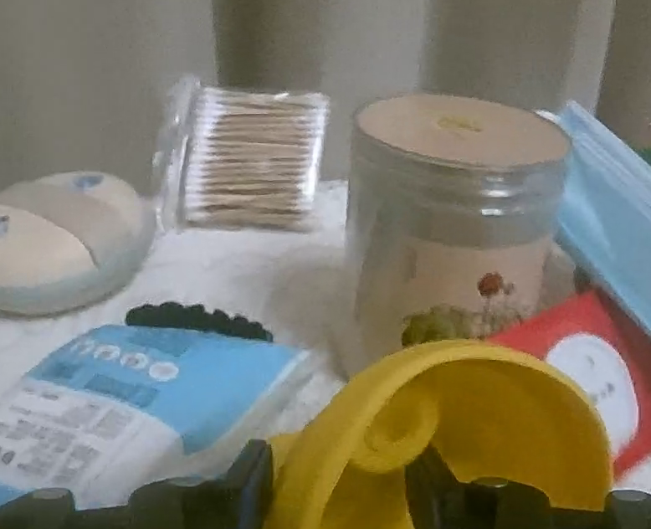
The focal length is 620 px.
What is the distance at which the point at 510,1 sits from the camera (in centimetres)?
38.1

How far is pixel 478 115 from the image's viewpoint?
0.679ft

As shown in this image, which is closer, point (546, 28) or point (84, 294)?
point (84, 294)

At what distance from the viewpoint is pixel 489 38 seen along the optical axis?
1.290ft

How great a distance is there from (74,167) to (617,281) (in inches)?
11.78

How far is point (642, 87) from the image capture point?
17.12 inches

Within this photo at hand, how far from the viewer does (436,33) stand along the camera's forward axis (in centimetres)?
38.2

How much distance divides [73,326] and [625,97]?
0.421 metres

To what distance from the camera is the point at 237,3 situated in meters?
0.344

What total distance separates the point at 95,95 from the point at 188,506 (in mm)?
297

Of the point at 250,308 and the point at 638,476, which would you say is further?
the point at 250,308

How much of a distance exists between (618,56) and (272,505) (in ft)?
1.425

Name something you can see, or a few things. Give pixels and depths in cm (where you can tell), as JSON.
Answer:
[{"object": "cotton swab box", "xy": [252, 161], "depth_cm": 35.3}, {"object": "soft yellow funnel", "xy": [444, 421]}, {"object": "round puff", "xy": [51, 245]}, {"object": "blue-white packet", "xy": [101, 404]}]

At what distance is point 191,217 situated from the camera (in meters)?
0.323

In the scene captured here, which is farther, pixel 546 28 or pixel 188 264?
pixel 546 28

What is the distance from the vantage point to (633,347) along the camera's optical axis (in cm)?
21.0

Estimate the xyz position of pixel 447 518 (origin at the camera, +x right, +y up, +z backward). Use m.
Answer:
(0.021, -0.043, -0.099)

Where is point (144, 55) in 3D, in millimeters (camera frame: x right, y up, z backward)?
(-103, 121, -333)
